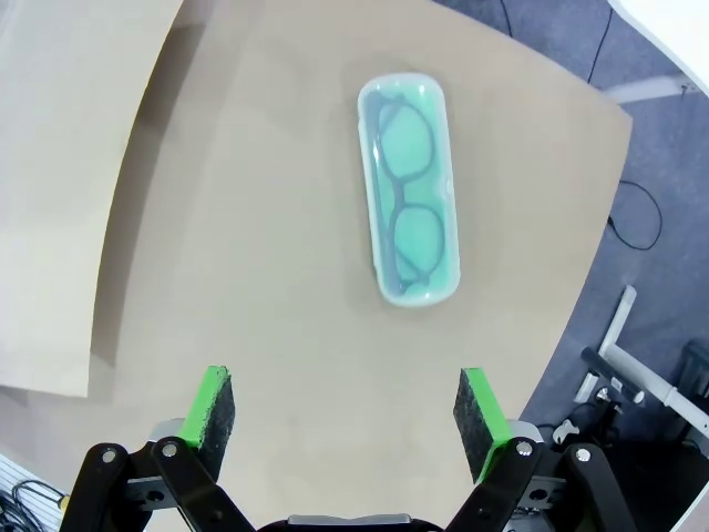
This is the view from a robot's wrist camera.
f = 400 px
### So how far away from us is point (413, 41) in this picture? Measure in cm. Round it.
26 cm

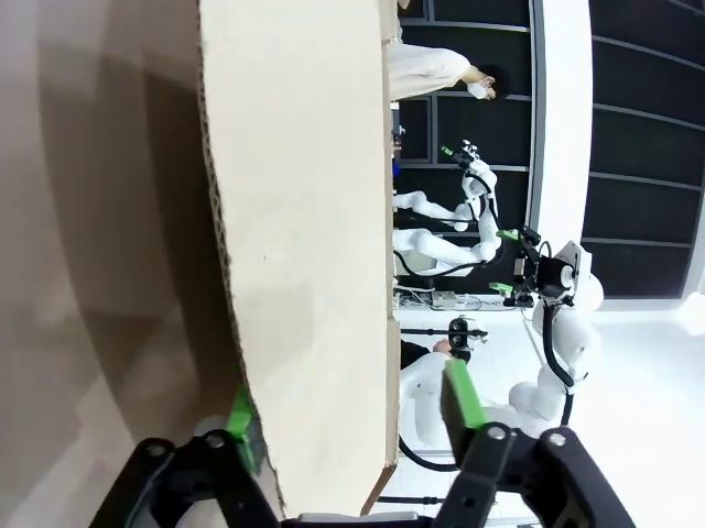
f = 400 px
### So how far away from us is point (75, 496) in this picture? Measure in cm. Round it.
10 cm

